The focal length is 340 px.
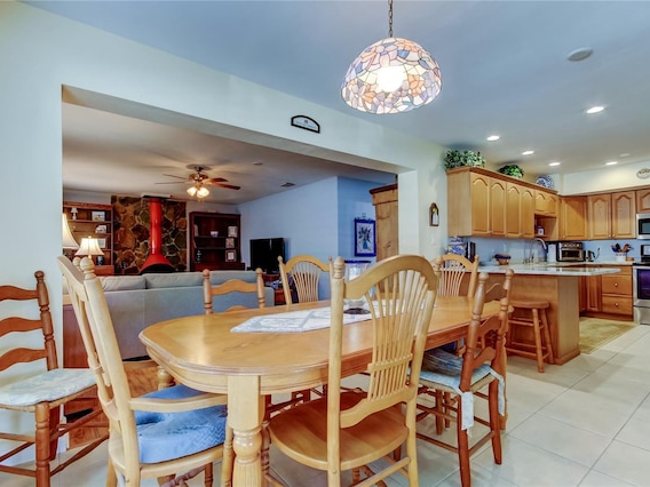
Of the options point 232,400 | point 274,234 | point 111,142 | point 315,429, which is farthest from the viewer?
point 274,234

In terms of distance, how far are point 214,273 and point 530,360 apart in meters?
3.51

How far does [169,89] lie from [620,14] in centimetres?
281

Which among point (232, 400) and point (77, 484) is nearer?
point (232, 400)

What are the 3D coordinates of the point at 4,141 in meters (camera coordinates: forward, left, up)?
(1.78, 1.65, 0.53)

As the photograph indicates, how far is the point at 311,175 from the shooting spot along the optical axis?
580 centimetres

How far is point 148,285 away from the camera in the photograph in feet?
12.2

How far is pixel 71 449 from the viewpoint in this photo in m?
1.93

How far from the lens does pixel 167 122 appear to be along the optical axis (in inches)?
99.0

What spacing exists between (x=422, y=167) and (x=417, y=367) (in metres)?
3.24

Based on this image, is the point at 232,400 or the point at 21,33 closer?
the point at 232,400

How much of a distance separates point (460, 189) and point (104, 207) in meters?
7.20

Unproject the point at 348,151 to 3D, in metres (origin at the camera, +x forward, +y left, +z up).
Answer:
(3.29, -0.23, 0.90)

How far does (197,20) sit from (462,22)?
5.12 feet

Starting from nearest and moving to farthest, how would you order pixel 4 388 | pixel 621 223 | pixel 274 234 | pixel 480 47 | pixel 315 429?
pixel 315 429
pixel 4 388
pixel 480 47
pixel 621 223
pixel 274 234

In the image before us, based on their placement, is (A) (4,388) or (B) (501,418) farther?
(B) (501,418)

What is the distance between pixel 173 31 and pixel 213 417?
217 centimetres

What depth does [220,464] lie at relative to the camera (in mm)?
1807

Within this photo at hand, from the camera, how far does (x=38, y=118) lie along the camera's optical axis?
187 centimetres

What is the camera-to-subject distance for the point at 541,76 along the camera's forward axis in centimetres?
258

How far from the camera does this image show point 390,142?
3.68m

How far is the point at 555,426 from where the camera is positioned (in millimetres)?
2069

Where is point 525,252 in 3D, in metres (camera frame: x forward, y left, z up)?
(5.82, -3.54, -0.15)
